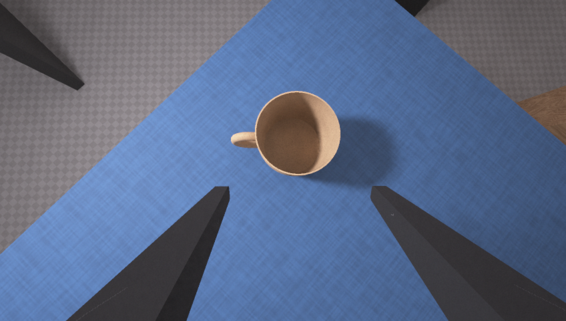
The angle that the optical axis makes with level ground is 83 deg.
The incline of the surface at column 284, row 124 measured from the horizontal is 0 deg.
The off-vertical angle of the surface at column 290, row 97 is 1 deg.
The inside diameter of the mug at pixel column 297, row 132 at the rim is 9 cm.
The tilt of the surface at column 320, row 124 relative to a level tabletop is 84 deg.
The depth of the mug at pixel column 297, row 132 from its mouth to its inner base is 7 cm.
